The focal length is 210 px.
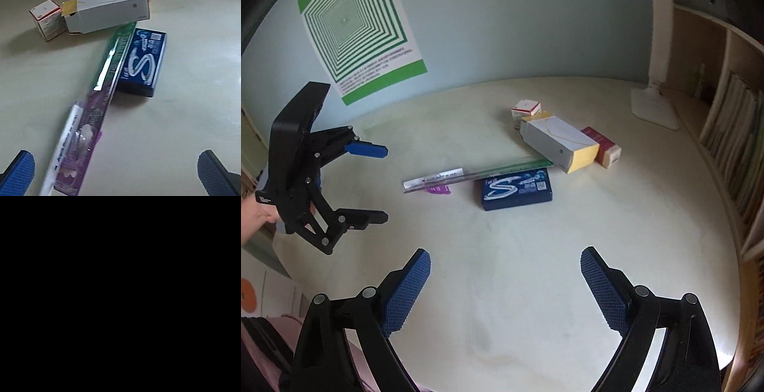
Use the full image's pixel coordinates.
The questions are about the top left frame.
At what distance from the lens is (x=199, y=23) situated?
287mm

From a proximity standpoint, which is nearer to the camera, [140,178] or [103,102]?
[140,178]

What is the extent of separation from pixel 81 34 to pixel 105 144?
0.17 m

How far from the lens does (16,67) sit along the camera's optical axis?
267 mm

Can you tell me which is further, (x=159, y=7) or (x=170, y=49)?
(x=159, y=7)

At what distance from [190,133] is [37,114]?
17.4 cm

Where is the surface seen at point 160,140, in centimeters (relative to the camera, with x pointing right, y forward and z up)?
(4.2, 20.5, -4.3)

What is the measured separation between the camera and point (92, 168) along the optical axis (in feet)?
0.64

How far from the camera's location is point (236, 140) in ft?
0.65

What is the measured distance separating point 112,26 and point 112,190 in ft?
0.67

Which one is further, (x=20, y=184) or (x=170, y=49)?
(x=170, y=49)

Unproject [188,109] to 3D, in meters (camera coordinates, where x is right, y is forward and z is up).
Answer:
(0.075, 0.220, -0.012)

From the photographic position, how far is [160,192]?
17.9 cm

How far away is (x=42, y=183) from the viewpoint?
190 mm

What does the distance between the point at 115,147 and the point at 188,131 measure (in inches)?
3.12

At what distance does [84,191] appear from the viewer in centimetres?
18.4

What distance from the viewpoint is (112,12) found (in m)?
0.25
